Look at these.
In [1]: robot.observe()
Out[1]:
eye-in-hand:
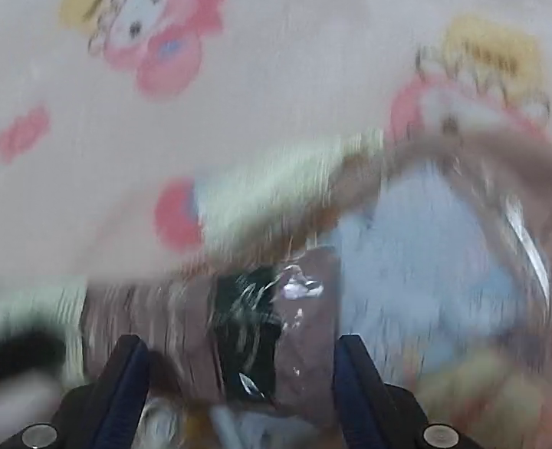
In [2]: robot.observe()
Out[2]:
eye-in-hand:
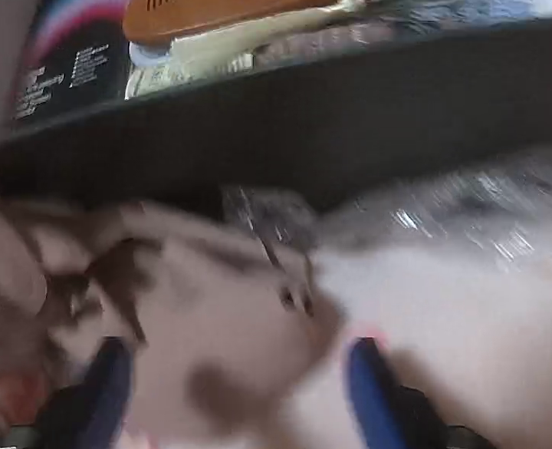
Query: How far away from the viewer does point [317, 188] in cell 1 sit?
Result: ~0.16 m
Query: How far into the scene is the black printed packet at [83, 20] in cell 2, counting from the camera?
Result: ~0.24 m
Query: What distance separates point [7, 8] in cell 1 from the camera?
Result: ~0.23 m
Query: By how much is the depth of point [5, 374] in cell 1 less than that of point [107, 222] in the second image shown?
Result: 0.07 m
